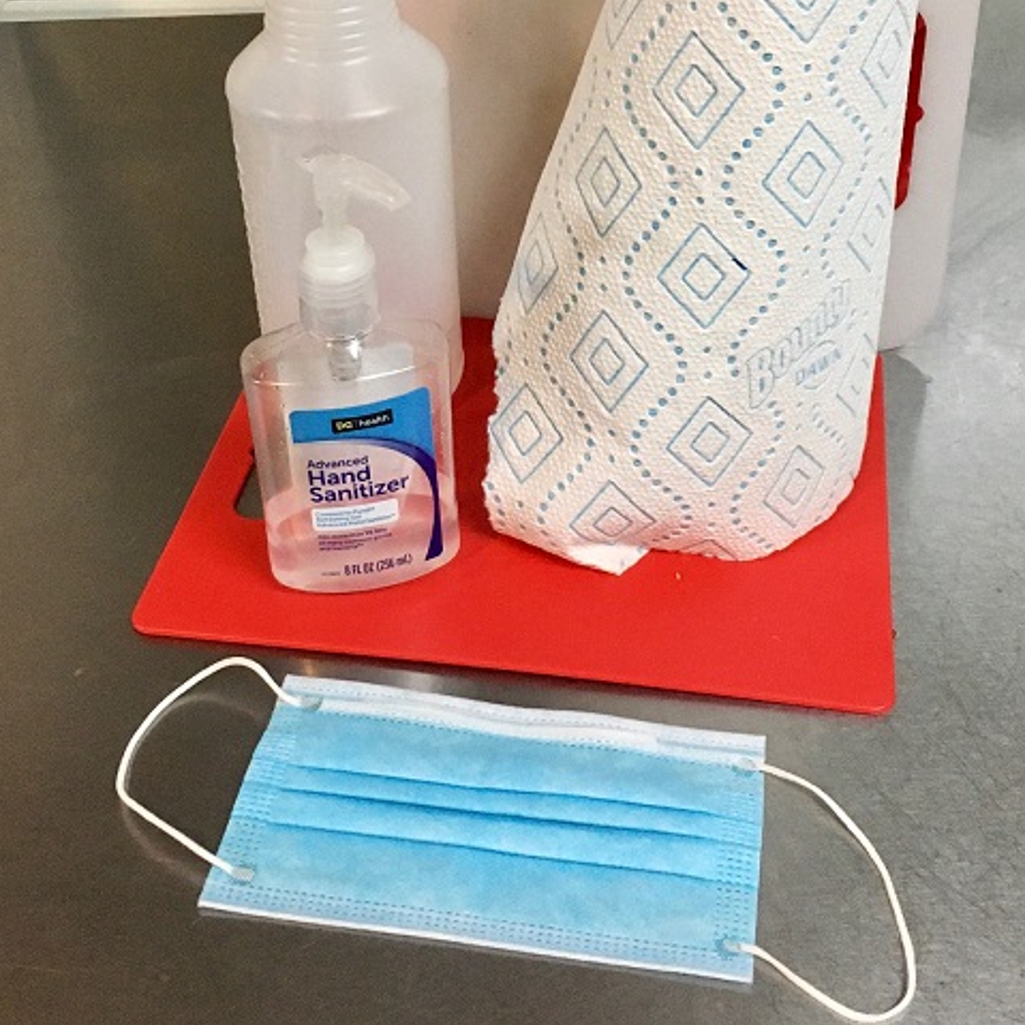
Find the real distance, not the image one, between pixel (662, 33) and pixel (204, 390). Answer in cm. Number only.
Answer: 29.3
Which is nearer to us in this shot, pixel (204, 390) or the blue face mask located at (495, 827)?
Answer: blue face mask located at (495, 827)
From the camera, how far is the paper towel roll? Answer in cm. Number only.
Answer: 71.4
